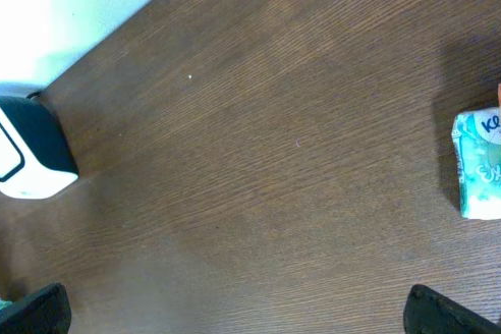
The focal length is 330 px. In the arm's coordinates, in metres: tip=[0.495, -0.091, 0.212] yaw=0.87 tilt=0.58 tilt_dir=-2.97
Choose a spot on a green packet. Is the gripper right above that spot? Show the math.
Green packet: pixel (487, 204)
Going straight down, the gripper lands at: (345, 207)
Error right in the picture ≈ 0.096 m
Error up in the picture ≈ 0.013 m
Picture right, in the arm's axes = (cos(yaw), sin(yaw)) = (cos(0.87), sin(0.87)) = (0.645, 0.764)
Picture up, in the arm's axes = (-sin(yaw), cos(yaw)) = (-0.764, 0.645)
Move = error right × picture right + error up × picture up = 0.096 × (0.645, 0.764) + 0.013 × (-0.764, 0.645) = (0.052, 0.082) m
New position = tip + move = (0.495, -0.091) + (0.052, 0.082) = (0.547, -0.009) m
Length of the move = √(0.052² + 0.082²) = 0.097 m
Lined up (within 0.02 m)? 0.097 ≥ 0.02, so no
